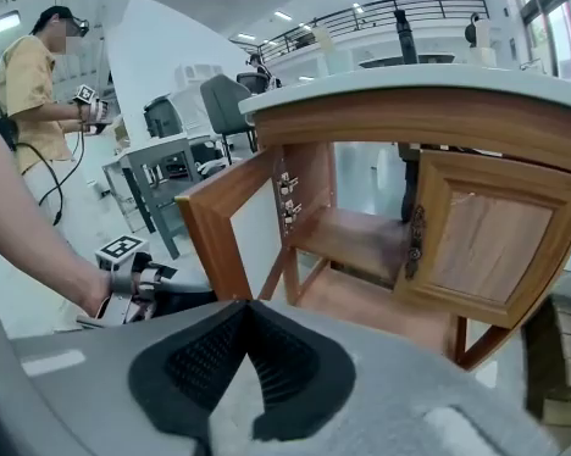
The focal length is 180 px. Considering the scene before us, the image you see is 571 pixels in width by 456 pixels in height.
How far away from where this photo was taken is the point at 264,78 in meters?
1.624

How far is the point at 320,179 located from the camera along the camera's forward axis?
594 millimetres

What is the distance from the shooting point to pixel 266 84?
5.617ft

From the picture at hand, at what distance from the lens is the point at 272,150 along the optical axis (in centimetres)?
35.9

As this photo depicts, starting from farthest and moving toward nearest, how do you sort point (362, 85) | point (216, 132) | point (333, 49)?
point (216, 132) → point (333, 49) → point (362, 85)

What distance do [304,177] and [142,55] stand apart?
3.523 meters

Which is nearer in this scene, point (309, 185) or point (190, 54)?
point (309, 185)

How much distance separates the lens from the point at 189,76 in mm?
2361

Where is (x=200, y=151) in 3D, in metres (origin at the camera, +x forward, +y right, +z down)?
(1.866, -0.966, -0.888)

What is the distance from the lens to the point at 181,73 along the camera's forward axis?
2.239 m

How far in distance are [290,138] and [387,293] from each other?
0.618 metres

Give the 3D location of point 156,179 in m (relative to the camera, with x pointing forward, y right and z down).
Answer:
(1.130, -0.954, -0.354)

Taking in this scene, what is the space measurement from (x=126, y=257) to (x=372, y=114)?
399mm

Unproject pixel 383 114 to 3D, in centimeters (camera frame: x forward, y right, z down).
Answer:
(21.3, 13.8, -14.7)

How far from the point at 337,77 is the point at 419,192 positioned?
195mm

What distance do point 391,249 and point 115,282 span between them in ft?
1.711

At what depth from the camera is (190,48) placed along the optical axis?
222.1cm

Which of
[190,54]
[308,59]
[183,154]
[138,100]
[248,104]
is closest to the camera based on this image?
[248,104]

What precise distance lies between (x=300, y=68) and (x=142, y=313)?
279.01 inches

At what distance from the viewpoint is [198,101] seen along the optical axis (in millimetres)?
1203

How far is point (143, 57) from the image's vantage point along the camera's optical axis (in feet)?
5.257

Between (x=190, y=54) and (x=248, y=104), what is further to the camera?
(x=190, y=54)

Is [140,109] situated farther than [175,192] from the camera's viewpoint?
Yes
